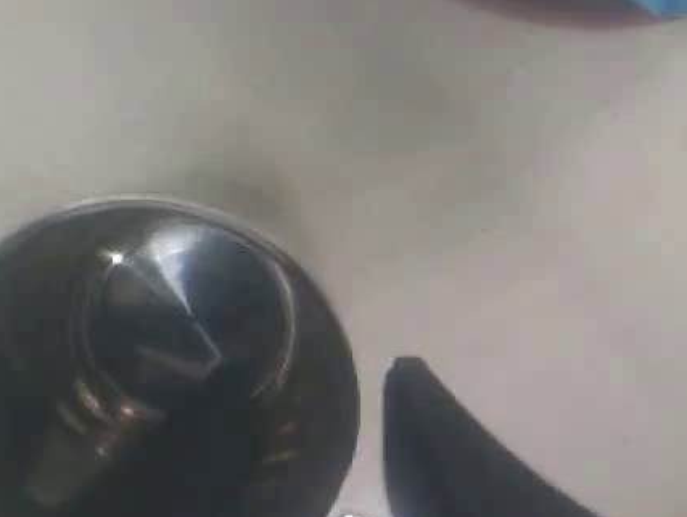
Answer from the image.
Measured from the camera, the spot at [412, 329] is 21.3 centimeters away.
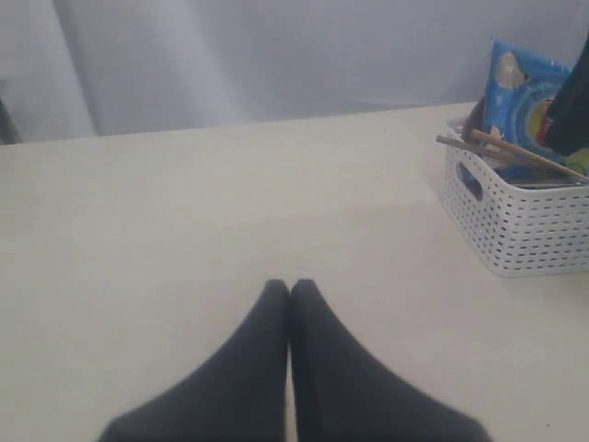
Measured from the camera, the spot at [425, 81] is 70.6 centimeters away.
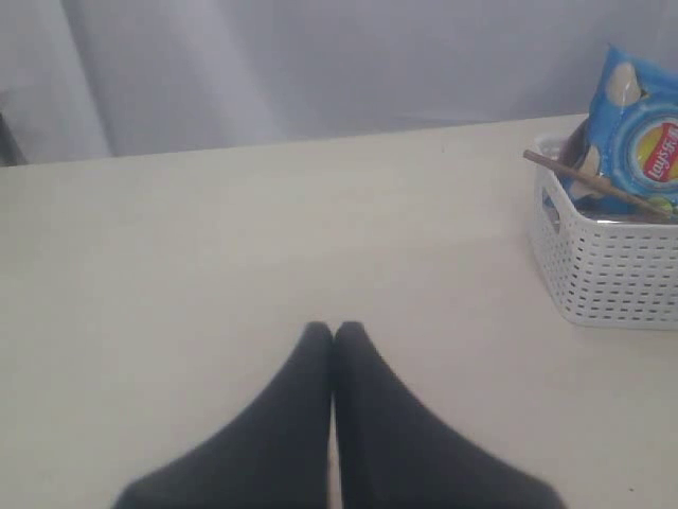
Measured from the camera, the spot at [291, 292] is 44.4 centimeters away.
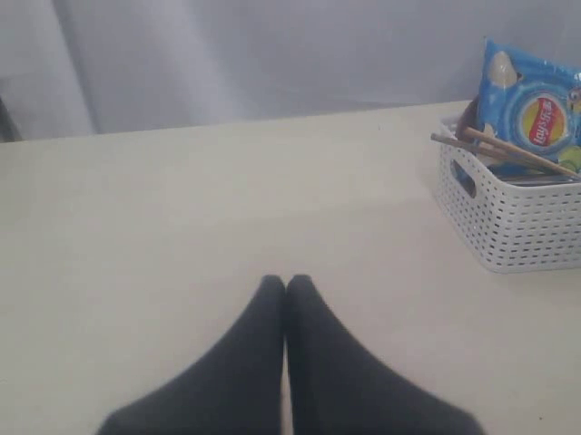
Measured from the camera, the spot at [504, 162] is 37.1 centimeters away.
